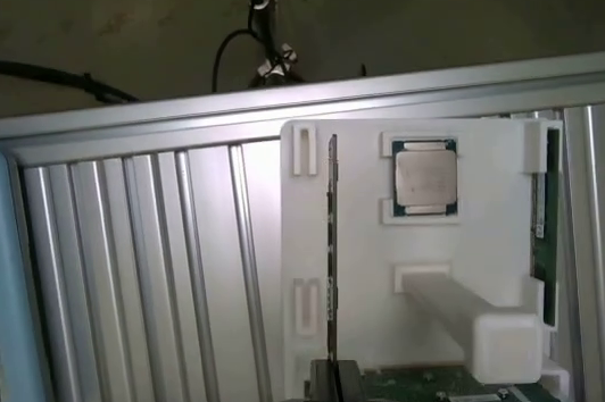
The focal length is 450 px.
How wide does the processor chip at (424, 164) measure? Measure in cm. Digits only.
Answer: 4.3
